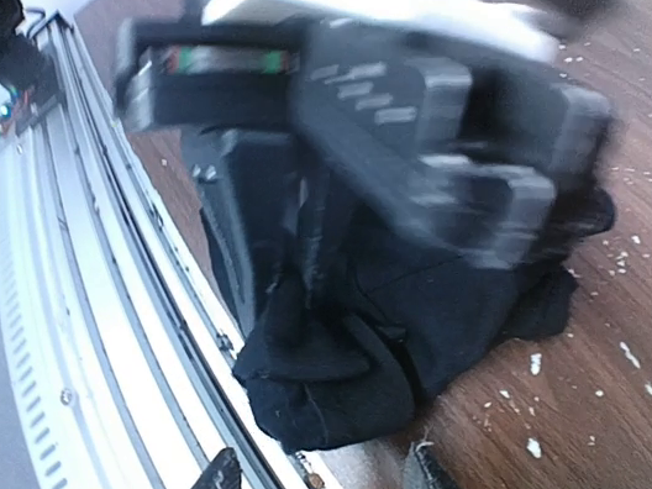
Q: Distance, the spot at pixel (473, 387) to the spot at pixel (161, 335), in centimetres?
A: 15.1
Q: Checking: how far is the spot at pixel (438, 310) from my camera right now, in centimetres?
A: 14.4
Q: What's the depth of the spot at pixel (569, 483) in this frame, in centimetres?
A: 12.1
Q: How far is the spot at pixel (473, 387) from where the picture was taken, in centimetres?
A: 14.9
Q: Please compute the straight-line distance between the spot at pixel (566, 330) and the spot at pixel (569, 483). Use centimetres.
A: 6.0
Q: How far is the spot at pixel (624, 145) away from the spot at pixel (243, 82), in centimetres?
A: 18.4
